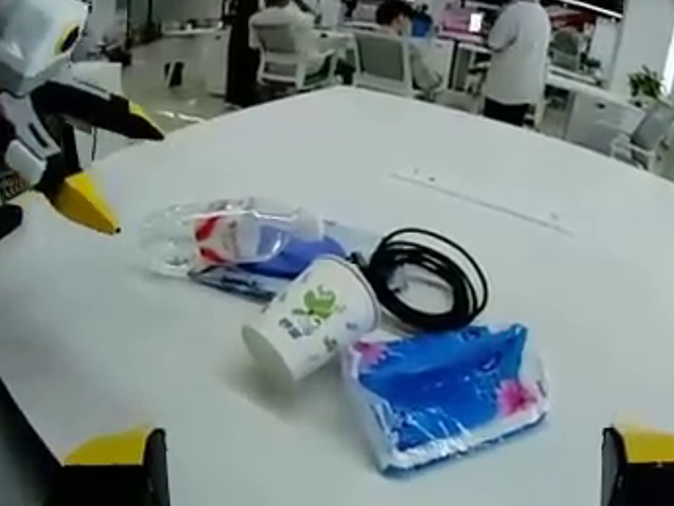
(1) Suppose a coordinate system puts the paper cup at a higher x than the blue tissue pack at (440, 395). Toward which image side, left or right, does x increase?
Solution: Left
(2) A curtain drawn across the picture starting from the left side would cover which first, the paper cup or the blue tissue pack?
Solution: The paper cup
